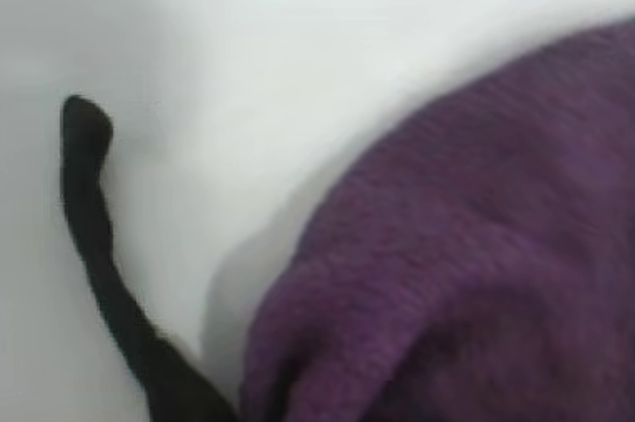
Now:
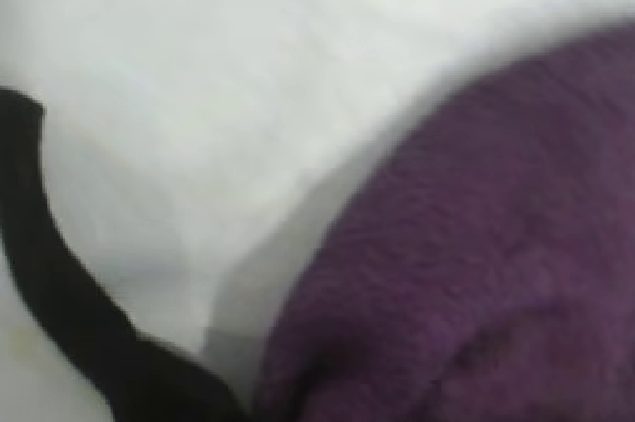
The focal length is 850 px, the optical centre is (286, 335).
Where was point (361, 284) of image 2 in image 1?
moved
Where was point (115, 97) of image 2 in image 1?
out of view
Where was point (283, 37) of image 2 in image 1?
out of view
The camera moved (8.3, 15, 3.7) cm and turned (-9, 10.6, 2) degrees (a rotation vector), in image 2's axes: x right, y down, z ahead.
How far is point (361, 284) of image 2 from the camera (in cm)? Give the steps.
In image 1: it moved, so can't triangulate
Estimated depth ≈ 12.2 cm
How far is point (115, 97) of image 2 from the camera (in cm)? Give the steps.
In image 1: out of view, so can't triangulate
Estimated depth ≈ 12.2 cm
